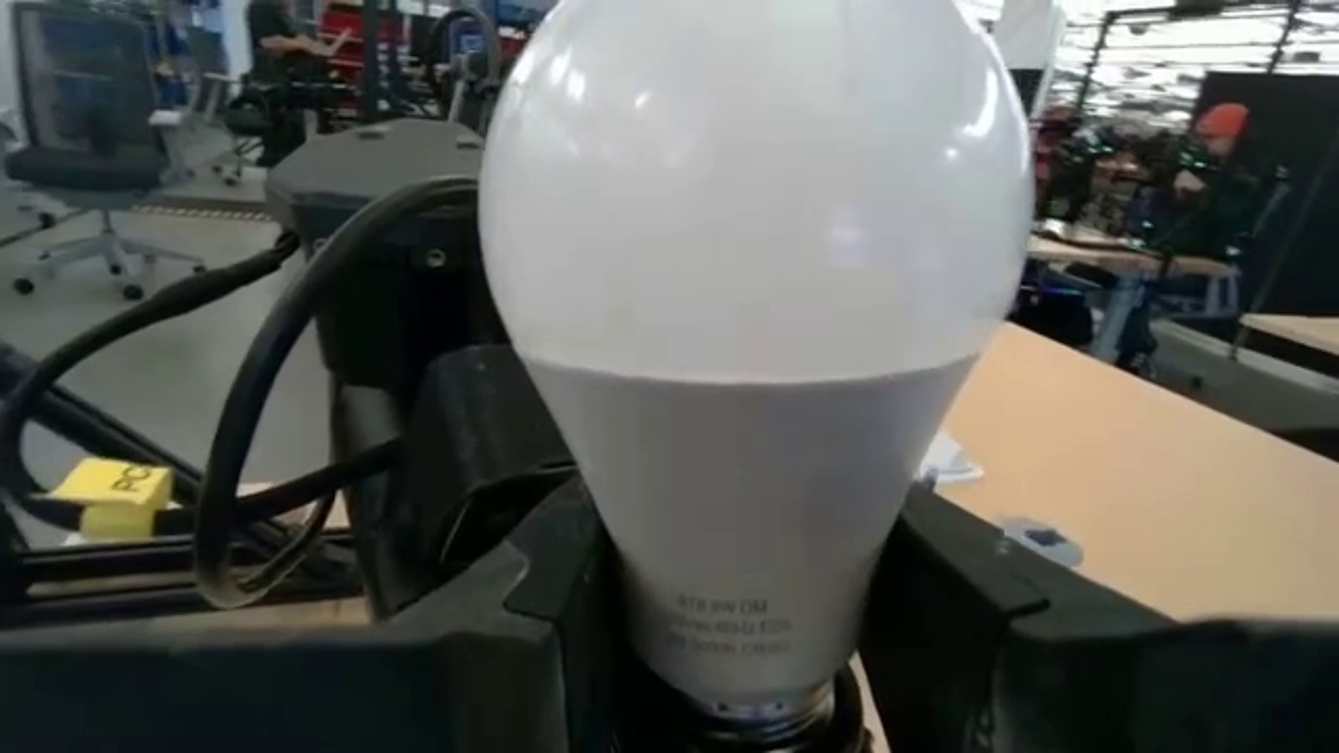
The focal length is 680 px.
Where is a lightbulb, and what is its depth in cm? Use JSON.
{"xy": [754, 314], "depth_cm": 5.5}
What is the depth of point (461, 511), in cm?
12.5
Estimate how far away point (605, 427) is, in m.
0.06
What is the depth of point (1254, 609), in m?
0.53
